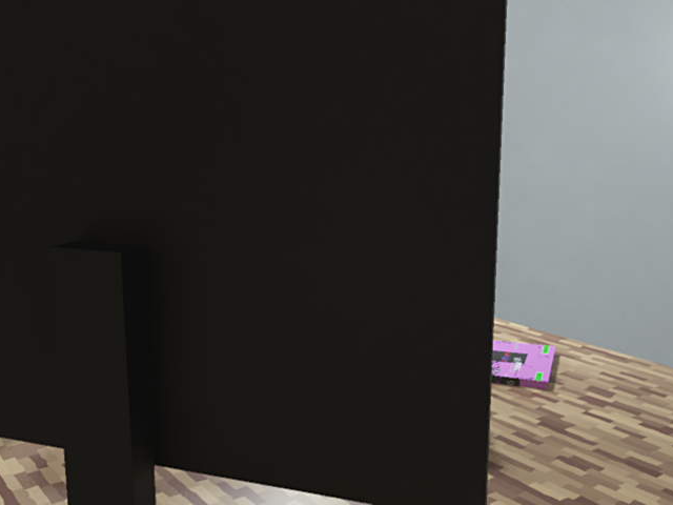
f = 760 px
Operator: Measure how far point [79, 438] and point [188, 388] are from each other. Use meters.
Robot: 0.082
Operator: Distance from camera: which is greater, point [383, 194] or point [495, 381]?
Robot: point [495, 381]
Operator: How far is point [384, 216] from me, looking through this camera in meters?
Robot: 0.440
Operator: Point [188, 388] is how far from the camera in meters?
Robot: 0.509
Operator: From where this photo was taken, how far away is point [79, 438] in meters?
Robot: 0.514
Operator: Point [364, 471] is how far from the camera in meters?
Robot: 0.475
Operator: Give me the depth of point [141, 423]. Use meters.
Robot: 0.510
